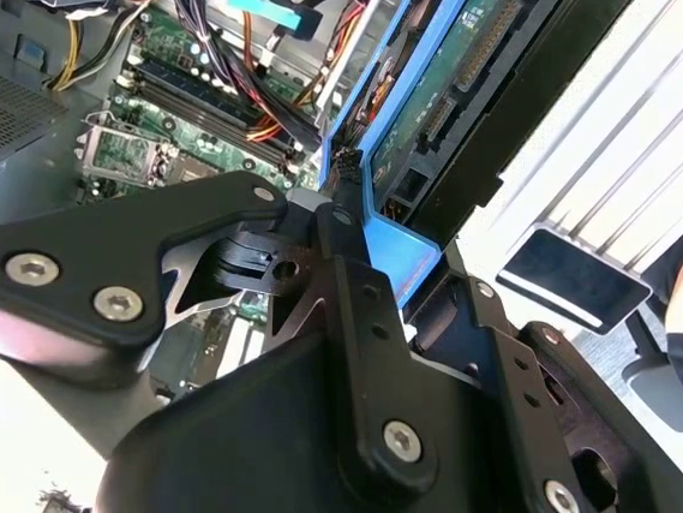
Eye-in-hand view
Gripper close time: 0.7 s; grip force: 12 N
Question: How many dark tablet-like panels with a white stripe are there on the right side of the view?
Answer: Just one.

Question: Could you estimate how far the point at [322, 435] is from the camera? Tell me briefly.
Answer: Approximately 6.5 centimetres.

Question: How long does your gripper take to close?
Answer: Your gripper takes 0.7 s to close.

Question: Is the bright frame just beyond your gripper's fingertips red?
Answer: No, the frame just beyond your fingertips is blue.

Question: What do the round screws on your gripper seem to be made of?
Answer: They seem to be made of silvery metal.

